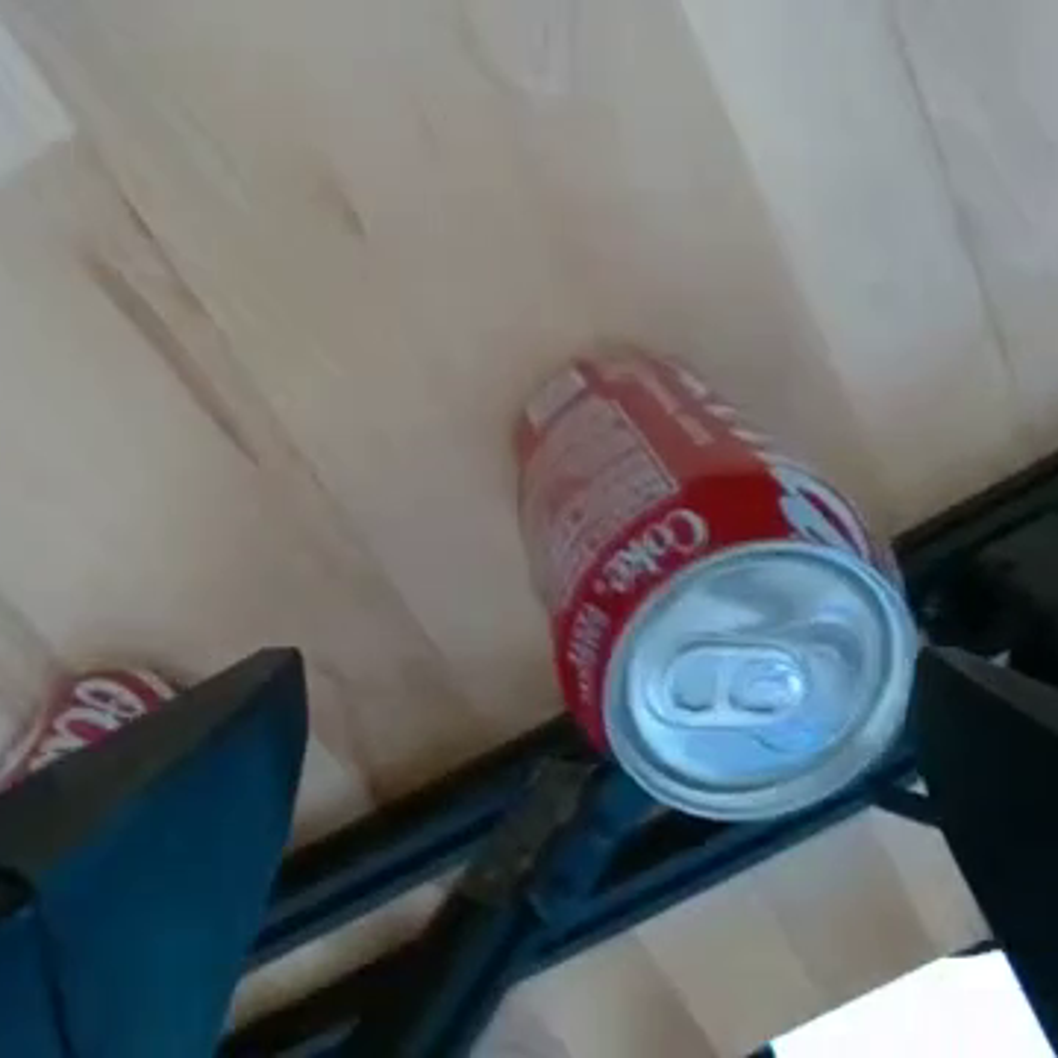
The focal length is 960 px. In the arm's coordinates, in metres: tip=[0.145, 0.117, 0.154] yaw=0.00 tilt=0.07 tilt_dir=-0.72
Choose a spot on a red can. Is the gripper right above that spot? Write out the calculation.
Red can: at (712, 568)
Where the gripper would land: (563, 410)
Error right in the picture ≈ 0.020 m
Error up in the picture ≈ -0.008 m
Picture right, in the arm's axes = (cos(yaw), sin(yaw)) = (cos(0.00), sin(0.00)) = (1.000, 0.000)
Picture up, in the arm's axes = (-sin(yaw), cos(yaw)) = (0.000, 1.000)
Move = error right * picture right + error up * picture up = 0.020 * (1.000, 0.000) + (-0.008) * (0.000, 1.000) = (0.020, -0.008) m
Goal = tip + move = (0.145, 0.117) + (0.020, -0.008) = (0.165, 0.109) m
Distance to move = sqrt(0.020^2 + (-0.008)^2) = 0.022 m
Lined up (within 0.02 m)? 0.022 >= 0.02, so no
